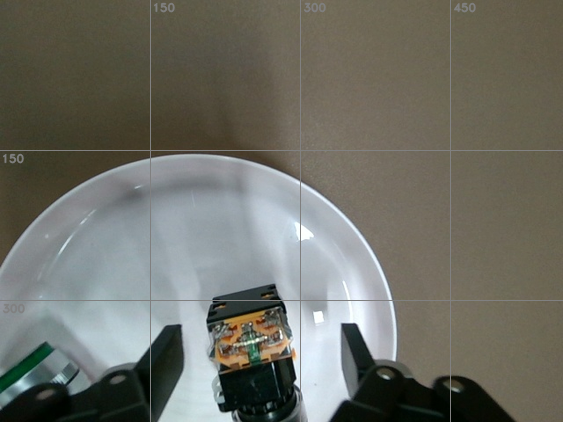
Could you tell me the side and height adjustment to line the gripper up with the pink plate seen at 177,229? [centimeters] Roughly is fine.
Left: 4 cm; up: 5 cm.
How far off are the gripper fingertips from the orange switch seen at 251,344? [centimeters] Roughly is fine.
2 cm.
